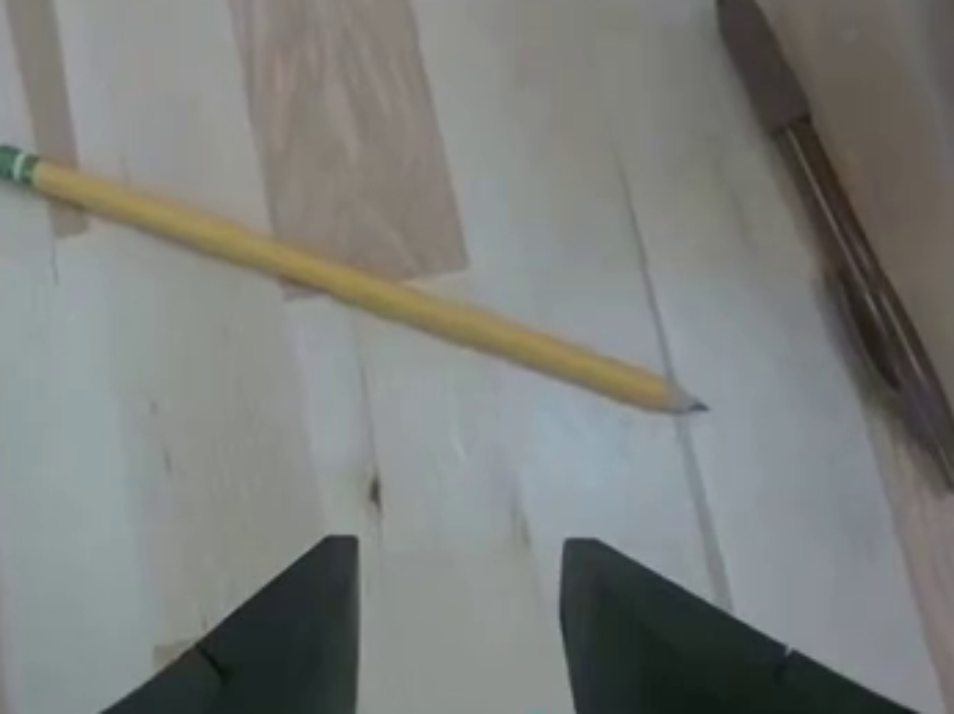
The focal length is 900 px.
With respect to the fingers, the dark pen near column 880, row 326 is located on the right.
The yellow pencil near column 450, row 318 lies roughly 0.115 m from the fingertips.
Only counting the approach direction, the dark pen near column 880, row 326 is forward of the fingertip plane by 0.119 m.
